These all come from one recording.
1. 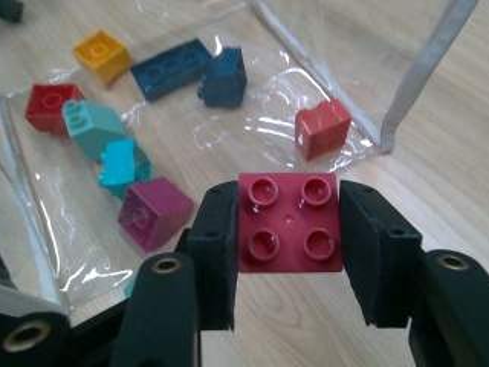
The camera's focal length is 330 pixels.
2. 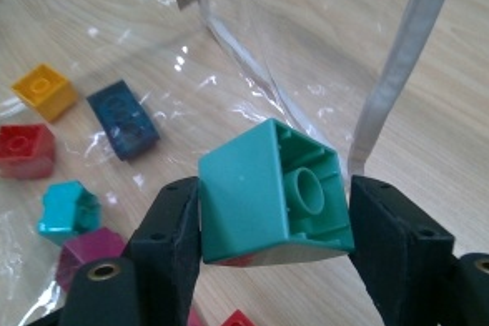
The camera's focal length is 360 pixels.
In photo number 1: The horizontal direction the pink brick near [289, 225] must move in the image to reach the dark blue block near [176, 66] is left.
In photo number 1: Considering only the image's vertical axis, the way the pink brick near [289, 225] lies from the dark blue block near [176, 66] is down.
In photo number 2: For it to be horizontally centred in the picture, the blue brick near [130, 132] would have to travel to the right.
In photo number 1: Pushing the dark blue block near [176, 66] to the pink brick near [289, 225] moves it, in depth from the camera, closer
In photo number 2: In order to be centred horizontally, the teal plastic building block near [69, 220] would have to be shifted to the right.
